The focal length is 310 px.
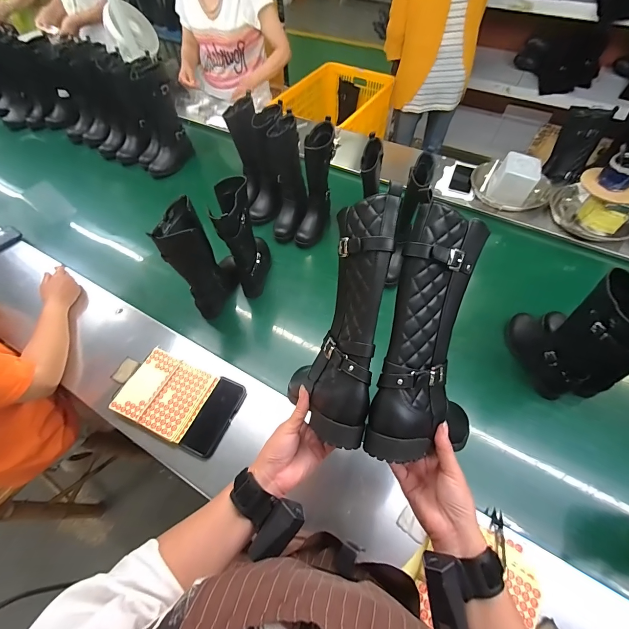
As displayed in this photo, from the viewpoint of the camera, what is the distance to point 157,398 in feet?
2.277

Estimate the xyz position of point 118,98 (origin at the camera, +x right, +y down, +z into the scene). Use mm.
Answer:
(-748, -824, 1188)

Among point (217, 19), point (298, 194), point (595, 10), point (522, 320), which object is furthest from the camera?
point (595, 10)

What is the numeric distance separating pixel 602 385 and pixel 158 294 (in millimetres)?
2438

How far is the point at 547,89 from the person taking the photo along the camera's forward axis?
1747 mm

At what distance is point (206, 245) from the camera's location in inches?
29.67

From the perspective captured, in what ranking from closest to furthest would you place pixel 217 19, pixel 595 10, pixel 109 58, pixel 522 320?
1. pixel 522 320
2. pixel 109 58
3. pixel 217 19
4. pixel 595 10

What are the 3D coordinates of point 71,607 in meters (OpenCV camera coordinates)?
(-0.233, 0.282, 0.300)

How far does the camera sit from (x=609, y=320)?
0.533 metres

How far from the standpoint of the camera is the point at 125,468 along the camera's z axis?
4.295 feet

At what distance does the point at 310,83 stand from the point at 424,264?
1805mm

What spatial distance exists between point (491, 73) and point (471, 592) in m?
2.473

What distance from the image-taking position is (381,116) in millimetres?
1654

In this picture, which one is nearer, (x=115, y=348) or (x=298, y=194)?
(x=298, y=194)

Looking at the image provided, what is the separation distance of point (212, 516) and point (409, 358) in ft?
0.979

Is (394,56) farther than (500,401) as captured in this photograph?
Yes

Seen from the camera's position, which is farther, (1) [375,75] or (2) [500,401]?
(1) [375,75]

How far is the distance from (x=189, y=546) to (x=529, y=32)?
8.837ft

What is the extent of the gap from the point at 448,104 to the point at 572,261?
1.011 meters

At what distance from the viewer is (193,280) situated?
770 mm

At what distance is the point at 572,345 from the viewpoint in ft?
2.049

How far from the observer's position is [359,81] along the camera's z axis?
1699mm

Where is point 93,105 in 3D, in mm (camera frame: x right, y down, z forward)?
(-923, -872, 1302)
